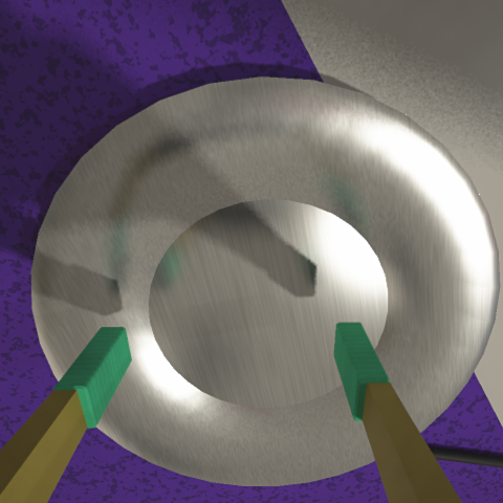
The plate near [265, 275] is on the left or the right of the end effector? Relative to my fingers, the plate near [265, 275] is on my right.
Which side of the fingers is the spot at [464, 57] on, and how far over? The left/right gap between the gripper fingers and the spot at [464, 57] measures 7.5 cm to the right.
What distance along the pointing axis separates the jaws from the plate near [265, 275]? The approach-axis offset between the TCP and the plate near [265, 275] is 2.5 cm.
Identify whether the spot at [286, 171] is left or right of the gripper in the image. Measured against the claw, the spot at [286, 171] lies right.
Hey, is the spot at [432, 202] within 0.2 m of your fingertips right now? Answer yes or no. yes
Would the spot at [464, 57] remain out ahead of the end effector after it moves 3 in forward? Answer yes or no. no
